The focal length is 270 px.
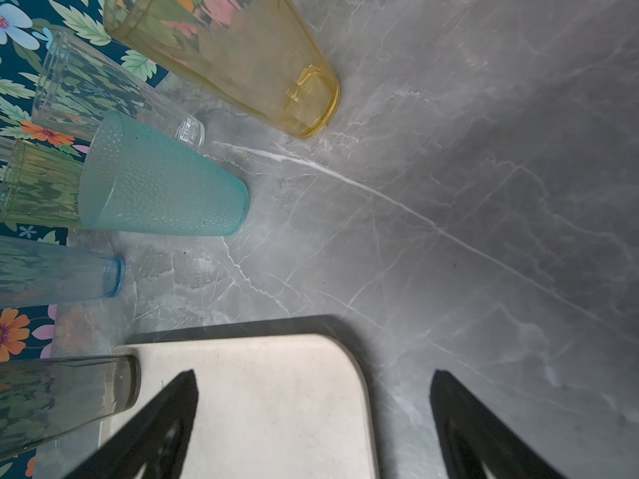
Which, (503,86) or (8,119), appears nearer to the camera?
(503,86)

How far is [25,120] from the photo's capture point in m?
0.534

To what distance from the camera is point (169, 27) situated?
0.119 meters

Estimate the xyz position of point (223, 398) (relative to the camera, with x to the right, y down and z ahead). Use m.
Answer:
(-0.085, 0.131, 0.239)

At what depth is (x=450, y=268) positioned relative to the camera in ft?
0.513

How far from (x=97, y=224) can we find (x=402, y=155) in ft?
0.692

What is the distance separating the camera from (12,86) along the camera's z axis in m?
0.458

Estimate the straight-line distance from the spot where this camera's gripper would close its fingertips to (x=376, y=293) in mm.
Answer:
93

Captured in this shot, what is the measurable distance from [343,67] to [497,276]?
184 millimetres

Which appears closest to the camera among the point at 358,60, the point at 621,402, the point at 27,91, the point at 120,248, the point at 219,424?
the point at 621,402

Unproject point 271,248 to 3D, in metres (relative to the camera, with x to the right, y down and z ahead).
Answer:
(-0.042, 0.007, 0.237)

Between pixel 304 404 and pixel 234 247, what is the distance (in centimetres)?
14.5

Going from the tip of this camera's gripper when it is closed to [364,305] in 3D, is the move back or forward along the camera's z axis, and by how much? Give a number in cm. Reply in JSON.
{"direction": "forward", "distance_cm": 8.6}

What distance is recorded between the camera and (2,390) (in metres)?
0.232

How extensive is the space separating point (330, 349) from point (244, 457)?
119 mm

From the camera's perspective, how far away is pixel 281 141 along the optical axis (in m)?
0.249

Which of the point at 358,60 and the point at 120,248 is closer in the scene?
the point at 358,60

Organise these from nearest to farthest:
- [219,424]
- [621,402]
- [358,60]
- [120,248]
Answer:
[621,402] < [358,60] < [219,424] < [120,248]

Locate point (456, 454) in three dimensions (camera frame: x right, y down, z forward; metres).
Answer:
(0.040, 0.060, 0.083)

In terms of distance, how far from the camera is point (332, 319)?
0.193 m

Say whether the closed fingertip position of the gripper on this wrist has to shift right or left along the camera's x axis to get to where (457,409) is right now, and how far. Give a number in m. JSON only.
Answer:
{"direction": "right", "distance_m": 0.044}

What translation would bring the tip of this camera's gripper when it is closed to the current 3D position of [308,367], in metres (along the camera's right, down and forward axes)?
(-0.003, 0.038, 0.098)

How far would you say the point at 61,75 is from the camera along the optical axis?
0.711ft

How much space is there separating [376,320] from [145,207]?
17.3cm

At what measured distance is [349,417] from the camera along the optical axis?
173mm

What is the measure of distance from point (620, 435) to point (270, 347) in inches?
7.47

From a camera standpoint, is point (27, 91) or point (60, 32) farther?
point (27, 91)
